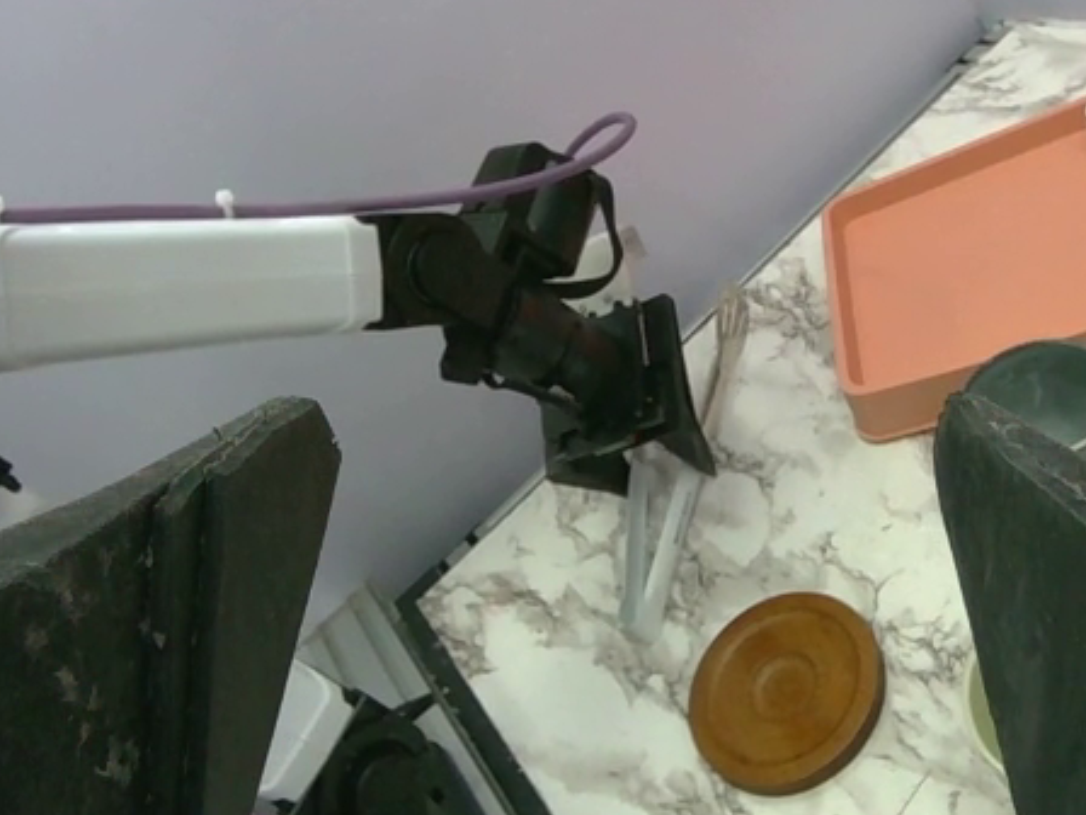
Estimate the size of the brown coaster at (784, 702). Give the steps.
True span: about 10.6 cm
Edge pixels: (786, 595), (786, 794)
Span in the image = 794 - 595 = 199 px
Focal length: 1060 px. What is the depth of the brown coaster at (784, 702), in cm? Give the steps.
Distance = focal length * true span / span in the image = 1060 * 10.6 / 199 = 56.5 cm
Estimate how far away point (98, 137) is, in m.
0.643
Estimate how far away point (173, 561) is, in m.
0.102
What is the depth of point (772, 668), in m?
0.563
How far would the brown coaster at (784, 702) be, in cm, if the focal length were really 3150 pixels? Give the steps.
Distance = focal length * true span / span in the image = 3150 * 10.6 / 199 = 167.8 cm
